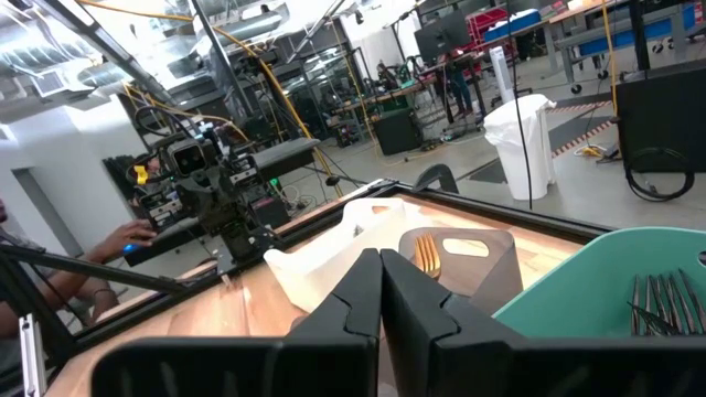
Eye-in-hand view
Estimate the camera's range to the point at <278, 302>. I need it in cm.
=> 56
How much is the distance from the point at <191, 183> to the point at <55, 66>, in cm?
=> 501
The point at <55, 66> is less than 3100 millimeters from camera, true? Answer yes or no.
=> no
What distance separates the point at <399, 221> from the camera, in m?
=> 0.50
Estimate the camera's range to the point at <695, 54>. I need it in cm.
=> 293
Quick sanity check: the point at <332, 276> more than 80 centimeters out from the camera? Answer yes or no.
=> no
